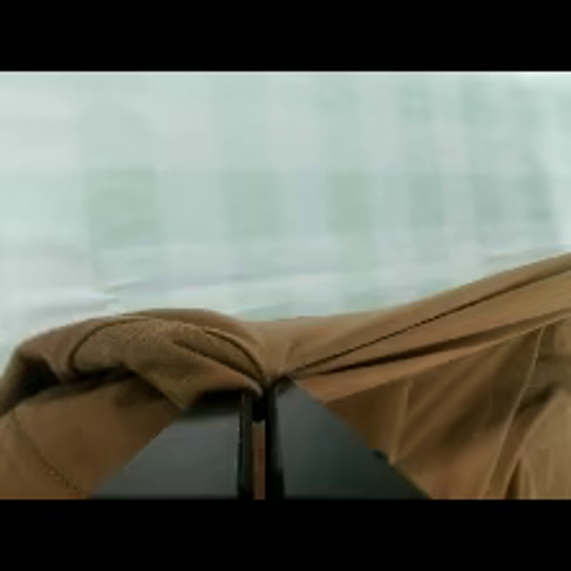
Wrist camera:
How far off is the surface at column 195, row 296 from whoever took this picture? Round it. ~12 inches
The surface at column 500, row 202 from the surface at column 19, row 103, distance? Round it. ~13 inches
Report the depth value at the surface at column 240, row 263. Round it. ~13 inches
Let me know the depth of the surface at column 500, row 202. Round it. ~18 inches
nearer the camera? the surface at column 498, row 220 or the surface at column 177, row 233 the surface at column 177, row 233
